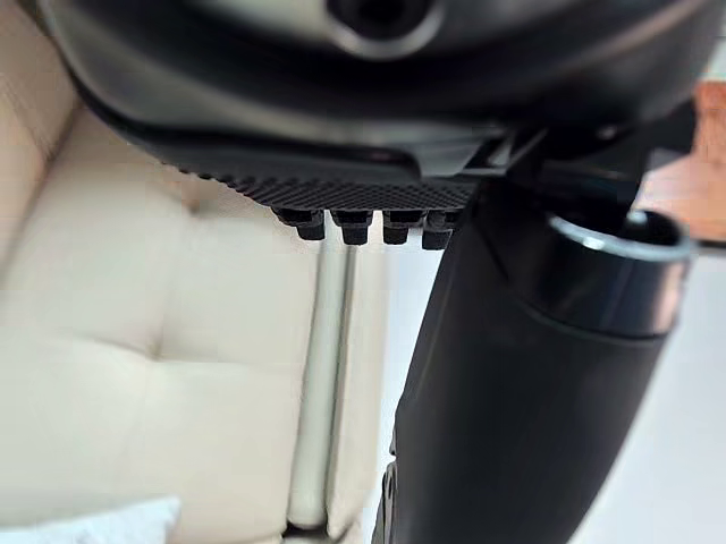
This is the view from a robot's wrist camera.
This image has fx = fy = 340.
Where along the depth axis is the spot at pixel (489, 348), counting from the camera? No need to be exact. 0.06 m
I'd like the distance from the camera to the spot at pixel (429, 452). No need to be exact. 0.07 m
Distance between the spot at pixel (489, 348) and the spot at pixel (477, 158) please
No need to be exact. 0.03 m
